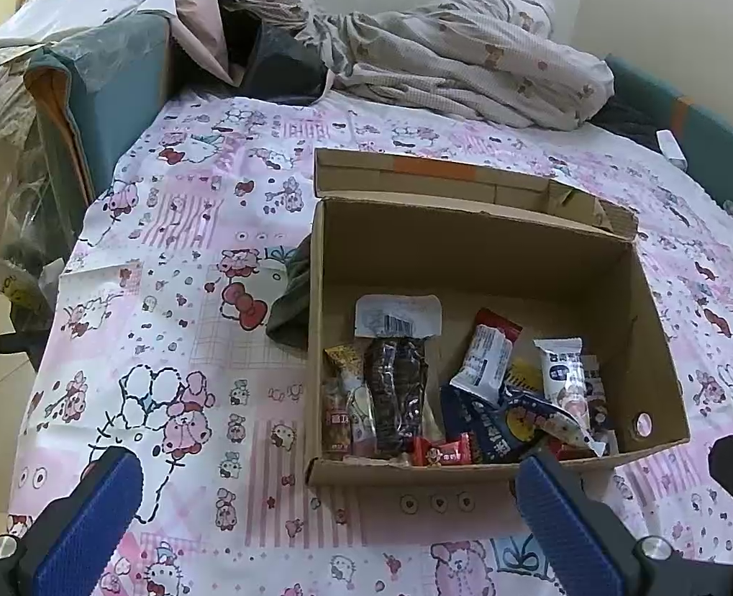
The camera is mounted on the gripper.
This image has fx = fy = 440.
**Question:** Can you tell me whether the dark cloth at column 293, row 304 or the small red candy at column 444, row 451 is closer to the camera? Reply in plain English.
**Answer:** That would be the small red candy.

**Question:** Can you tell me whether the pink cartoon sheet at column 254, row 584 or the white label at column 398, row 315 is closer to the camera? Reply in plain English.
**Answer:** That would be the pink cartoon sheet.

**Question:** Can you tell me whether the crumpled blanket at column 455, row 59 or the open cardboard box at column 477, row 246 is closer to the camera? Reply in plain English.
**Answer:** That would be the open cardboard box.

